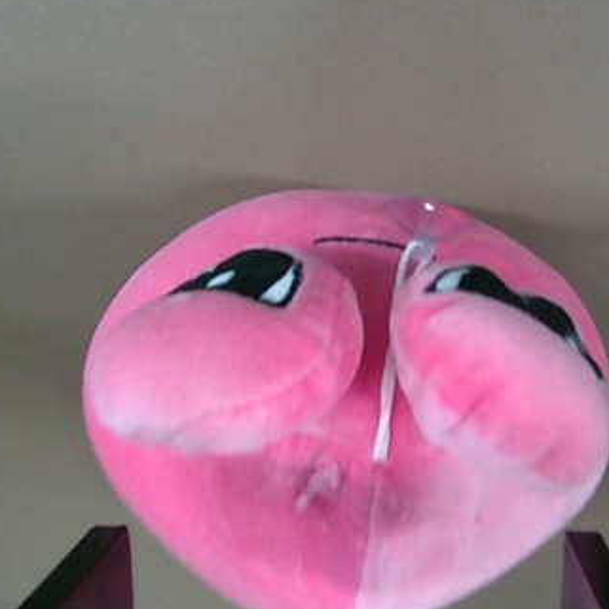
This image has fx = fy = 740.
### Lateral offset, tool tip to the toy at <418, 458> in inches? Answer in a sentence.
Compared with the fingertips, the toy at <418, 458> sits off to the side by 0.6 inches right.

### wrist camera vertical offset from the gripper axis to the toy at <418, 458>
(in inches) Answer in a sentence.
Aligning the fingers with the toy at <418, 458>, as seen in the wrist camera, takes a vertical move of 0.5 inches up.

### how much further forward from the fingertips to the toy at <418, 458>
(in inches) Answer in a sentence.
The approach-axis offset between the TCP and the toy at <418, 458> is 1.0 inches.

